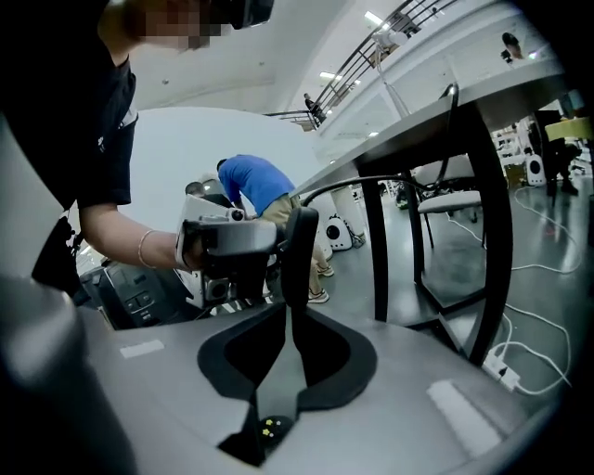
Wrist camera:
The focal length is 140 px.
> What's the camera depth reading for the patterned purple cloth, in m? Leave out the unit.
Not in frame
> Nearer to camera: the spot at pixel (311, 149), or the spot at pixel (208, 145)?
spot at pixel (208, 145)
> Where in the image do you see the blue shirt, and how far from the camera (in m)?
(256, 181), 0.92 metres
